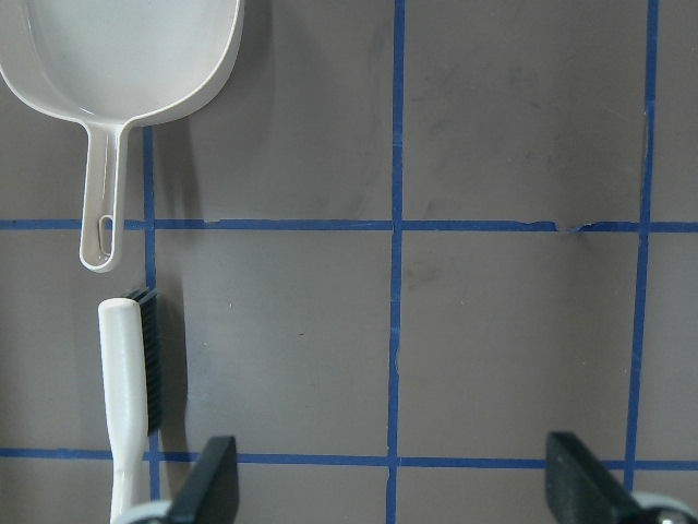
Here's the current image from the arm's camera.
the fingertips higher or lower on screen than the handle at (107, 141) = lower
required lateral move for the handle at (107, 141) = left
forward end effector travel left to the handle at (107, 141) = 0.285 m
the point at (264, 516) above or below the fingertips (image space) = below
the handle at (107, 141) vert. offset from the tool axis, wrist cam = up by 0.136 m
